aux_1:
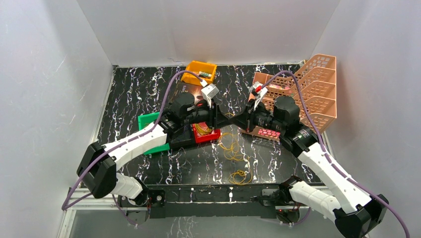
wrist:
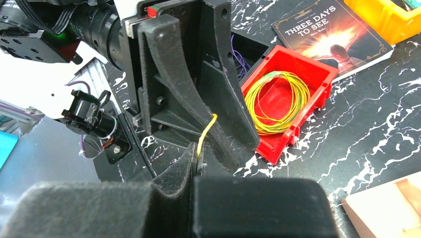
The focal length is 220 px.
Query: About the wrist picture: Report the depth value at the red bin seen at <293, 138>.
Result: Depth: 352 mm.
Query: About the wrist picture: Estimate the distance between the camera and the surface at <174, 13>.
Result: It's about 133 mm away.
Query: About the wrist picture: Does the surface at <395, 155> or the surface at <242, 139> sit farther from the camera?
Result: The more distant is the surface at <395, 155>.
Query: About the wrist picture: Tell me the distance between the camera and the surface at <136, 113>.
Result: The depth is 181 mm.
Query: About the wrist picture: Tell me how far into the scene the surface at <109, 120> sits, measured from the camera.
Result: 535 mm, roughly.
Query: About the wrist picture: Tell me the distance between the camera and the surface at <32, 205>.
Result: Approximately 30 mm.
